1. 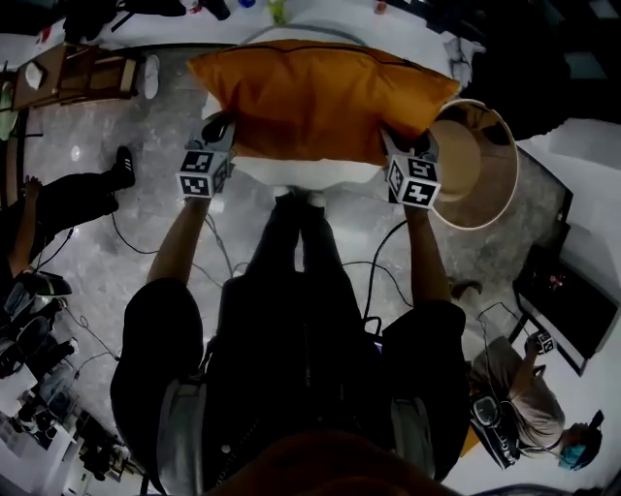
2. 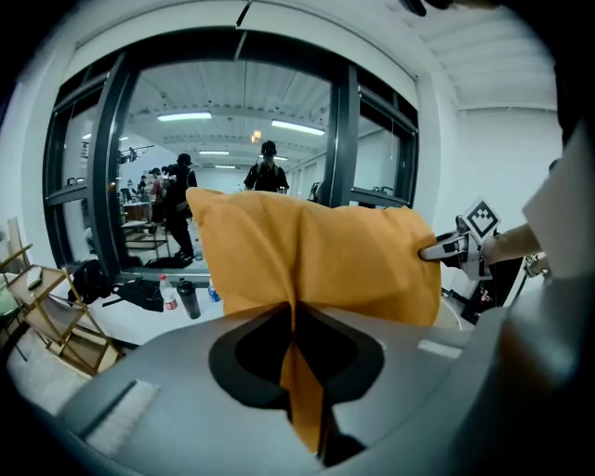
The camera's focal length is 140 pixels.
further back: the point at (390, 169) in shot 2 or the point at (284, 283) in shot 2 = the point at (390, 169) in shot 2
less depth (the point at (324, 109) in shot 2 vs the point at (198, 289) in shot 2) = the point at (198, 289) in shot 2
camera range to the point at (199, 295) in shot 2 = 72.5 centimeters
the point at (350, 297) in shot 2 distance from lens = 10.1 centimeters
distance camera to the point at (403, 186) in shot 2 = 123.6 centimeters
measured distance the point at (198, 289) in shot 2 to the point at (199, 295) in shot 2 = 6.1 centimeters
